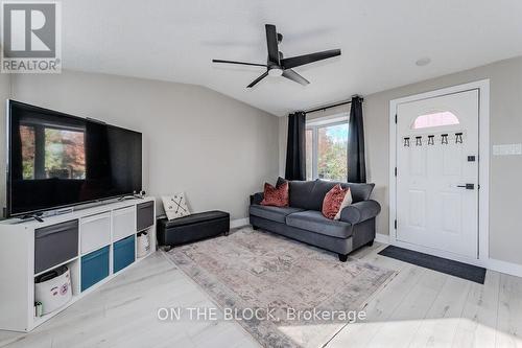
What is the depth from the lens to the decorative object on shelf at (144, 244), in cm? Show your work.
Opposite edges: (143, 231), (143, 257)
True size parallel to the image plane ≈ 32.8 cm
Size in pixels = 257 − 231 = 26 px
Focal length ≈ 230 px
Depth = focal length × true size ÷ size in pixels = 230 × 32.8 ÷ 26 = 290.2 cm
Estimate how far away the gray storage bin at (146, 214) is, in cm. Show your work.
Opposite edges: (145, 201), (145, 229)
True size parallel to the image plane ≈ 34.5 cm
Size in pixels = 229 − 201 = 28 px
Depth = focal length × true size ÷ size in pixels = 230 × 34.5 ÷ 28 = 283.4 cm
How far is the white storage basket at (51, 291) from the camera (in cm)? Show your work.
Opposite edges: (67, 266), (36, 315)
True size parallel to the image plane ≈ 46.8 cm
Size in pixels = √((67 − 36)² + (315 − 266)²) = 58 px
Depth = focal length × true size ÷ size in pixels = 230 × 46.8 ÷ 58 = 185.6 cm
